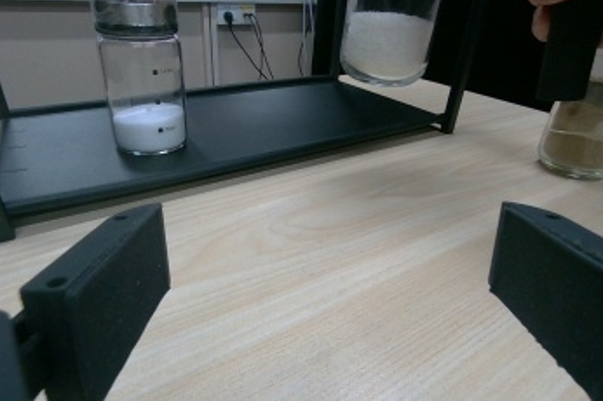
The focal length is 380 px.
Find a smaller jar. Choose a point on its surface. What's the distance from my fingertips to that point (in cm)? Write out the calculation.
Where the fingertips would meet: at (329, 217), depth ~ 11.4 cm
Smaller jar: at (135, 18), depth ~ 24.4 cm
Forward = object depth - fingertip depth = 24.4 - 11.4 = 13.0 cm
Right of the fingertips ~ -11.5 cm
Down from the fingertips ~ -12.0 cm
Total distance = sqrt(forward**2 + right**2 + down**2) = sqrt(13.0**2 + (-11.5)**2 + (-12.0)**2) = 21.1 cm
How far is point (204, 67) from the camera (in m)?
1.646
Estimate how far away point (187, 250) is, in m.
0.208
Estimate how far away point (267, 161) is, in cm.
29.6
